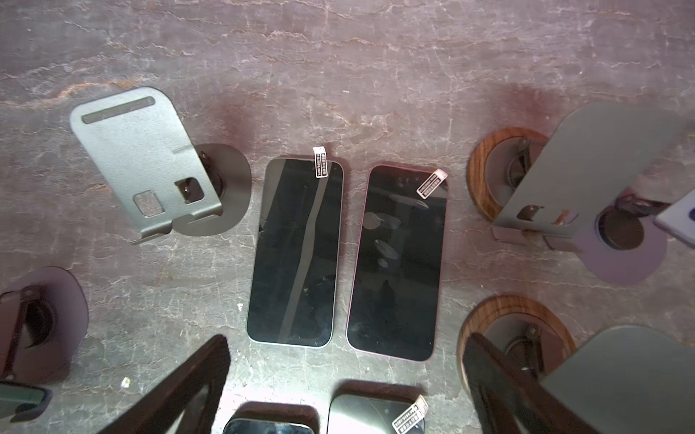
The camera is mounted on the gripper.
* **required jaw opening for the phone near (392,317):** 2.7 inches
